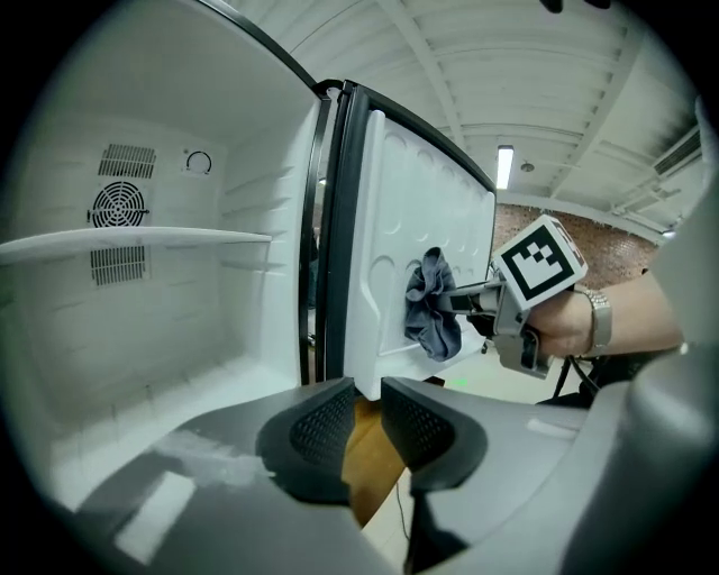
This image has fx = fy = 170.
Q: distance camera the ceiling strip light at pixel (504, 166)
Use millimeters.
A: 1591 mm
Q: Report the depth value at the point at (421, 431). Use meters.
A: 0.068 m
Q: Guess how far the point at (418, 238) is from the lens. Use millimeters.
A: 248 mm
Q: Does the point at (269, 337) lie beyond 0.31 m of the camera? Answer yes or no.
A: no
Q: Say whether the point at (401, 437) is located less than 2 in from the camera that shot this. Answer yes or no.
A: no
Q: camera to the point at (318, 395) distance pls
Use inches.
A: 3.1 in
